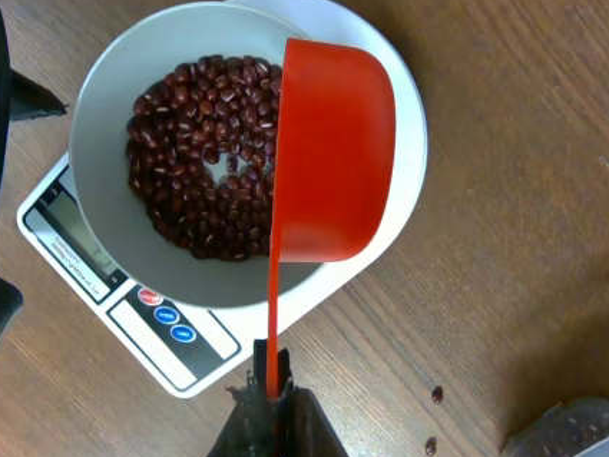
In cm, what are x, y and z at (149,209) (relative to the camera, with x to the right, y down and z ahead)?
(-7.4, -0.9, 22.0)

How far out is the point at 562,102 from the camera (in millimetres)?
252

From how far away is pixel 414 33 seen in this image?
25.0 centimetres

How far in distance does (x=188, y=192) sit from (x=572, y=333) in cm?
23.1

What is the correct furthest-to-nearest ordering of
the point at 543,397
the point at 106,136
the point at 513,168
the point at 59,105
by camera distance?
the point at 543,397
the point at 513,168
the point at 59,105
the point at 106,136

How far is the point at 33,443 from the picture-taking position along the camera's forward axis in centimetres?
31.2

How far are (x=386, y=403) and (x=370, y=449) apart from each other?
0.112ft

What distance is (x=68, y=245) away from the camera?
26.6 cm

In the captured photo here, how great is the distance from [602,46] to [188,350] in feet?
0.91

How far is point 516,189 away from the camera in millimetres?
261

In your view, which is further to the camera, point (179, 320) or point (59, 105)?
point (179, 320)

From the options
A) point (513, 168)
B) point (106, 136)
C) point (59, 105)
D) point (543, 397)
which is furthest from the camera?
point (543, 397)

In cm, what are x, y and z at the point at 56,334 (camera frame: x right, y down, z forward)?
(-16.3, 7.0, 29.5)

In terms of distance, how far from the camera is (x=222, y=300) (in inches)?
7.85

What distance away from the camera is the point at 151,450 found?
0.31 metres

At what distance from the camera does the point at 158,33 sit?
7.16 inches

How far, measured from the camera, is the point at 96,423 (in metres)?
0.31

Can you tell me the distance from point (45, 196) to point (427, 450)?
0.912 ft

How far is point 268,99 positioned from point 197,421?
213mm

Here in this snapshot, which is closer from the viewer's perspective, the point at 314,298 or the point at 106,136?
the point at 106,136

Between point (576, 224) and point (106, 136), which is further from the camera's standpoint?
point (576, 224)

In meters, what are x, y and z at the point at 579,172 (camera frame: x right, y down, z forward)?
(0.149, -0.030, 0.258)

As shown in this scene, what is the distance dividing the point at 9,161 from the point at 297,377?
0.728 feet
